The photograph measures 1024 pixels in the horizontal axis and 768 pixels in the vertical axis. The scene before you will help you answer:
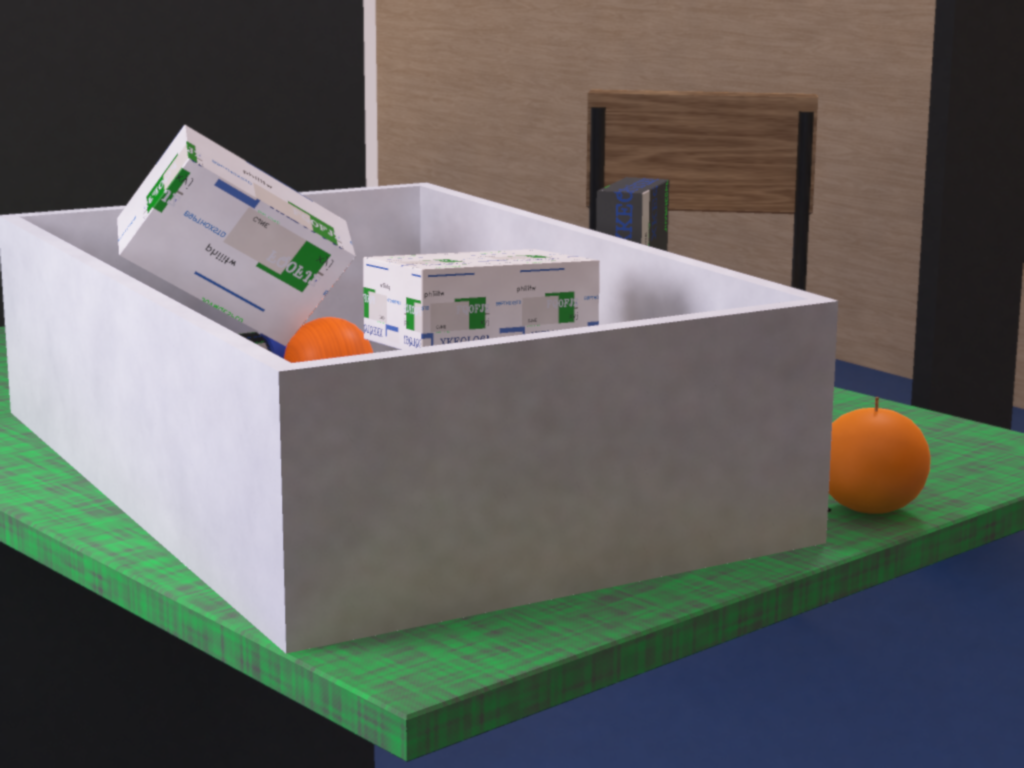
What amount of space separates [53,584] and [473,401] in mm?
1032

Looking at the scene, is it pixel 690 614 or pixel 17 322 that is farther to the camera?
pixel 17 322

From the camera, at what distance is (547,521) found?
115.8 cm

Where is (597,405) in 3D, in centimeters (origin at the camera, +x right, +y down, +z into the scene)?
(5.3, 1.3, 115.7)

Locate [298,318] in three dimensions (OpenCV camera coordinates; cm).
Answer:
(-17.9, -5.5, 156.3)

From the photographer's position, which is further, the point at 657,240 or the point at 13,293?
the point at 657,240

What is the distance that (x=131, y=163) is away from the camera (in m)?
1.97

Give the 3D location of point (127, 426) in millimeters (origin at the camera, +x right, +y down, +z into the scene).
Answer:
(-269, 30, 1304)

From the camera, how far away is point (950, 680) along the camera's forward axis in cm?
293.8

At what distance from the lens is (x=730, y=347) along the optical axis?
1.20 metres

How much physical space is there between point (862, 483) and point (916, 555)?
63 mm

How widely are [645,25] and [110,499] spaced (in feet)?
13.99

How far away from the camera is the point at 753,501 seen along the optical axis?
1237mm

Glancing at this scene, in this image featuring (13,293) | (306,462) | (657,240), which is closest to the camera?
(306,462)

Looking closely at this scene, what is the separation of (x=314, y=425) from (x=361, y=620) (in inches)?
5.01

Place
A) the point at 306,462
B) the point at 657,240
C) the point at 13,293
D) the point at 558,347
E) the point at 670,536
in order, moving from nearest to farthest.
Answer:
the point at 306,462 < the point at 558,347 < the point at 670,536 < the point at 13,293 < the point at 657,240

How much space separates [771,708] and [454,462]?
182.6cm

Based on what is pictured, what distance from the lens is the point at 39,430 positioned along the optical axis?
151.5 cm

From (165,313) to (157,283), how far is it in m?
0.42

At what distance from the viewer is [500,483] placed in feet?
3.72

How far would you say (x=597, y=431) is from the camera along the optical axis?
1.16 m

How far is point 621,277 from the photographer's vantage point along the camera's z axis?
1439mm

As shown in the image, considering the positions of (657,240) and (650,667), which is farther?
(657,240)
